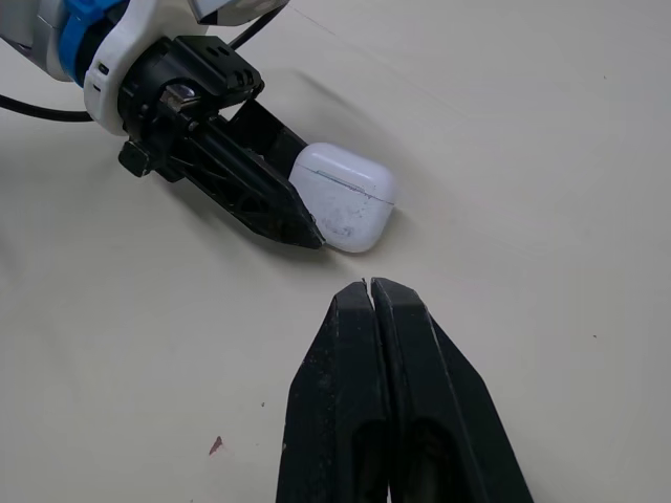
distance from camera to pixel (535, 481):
14 cm.
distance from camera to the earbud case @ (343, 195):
19 cm.
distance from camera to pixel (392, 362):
7 cm.
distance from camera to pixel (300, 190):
19 cm.
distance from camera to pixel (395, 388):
7 cm.
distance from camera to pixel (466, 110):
26 cm.
